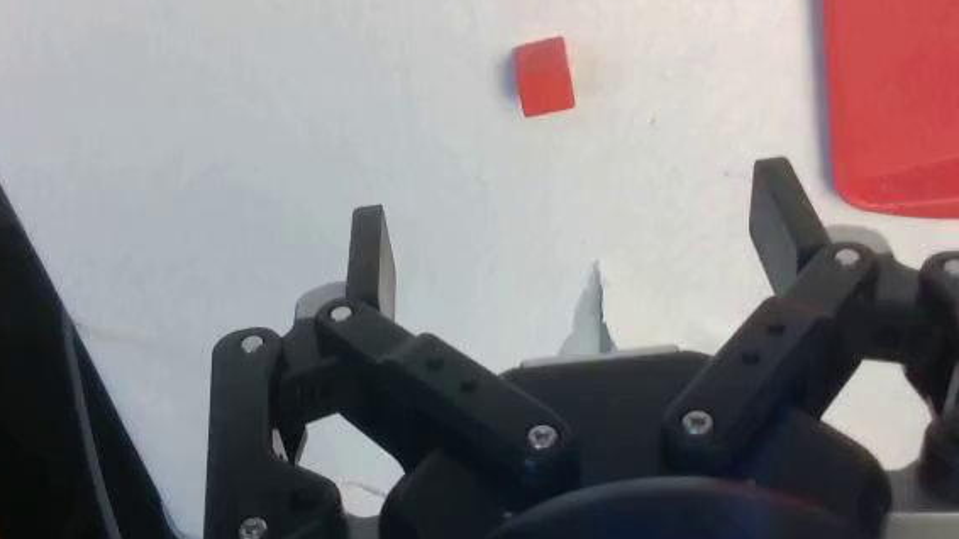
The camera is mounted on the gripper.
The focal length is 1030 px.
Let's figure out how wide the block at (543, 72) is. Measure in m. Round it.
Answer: 0.03 m
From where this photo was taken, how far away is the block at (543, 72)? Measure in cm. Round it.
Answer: 56 cm
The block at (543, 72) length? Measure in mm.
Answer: 40 mm
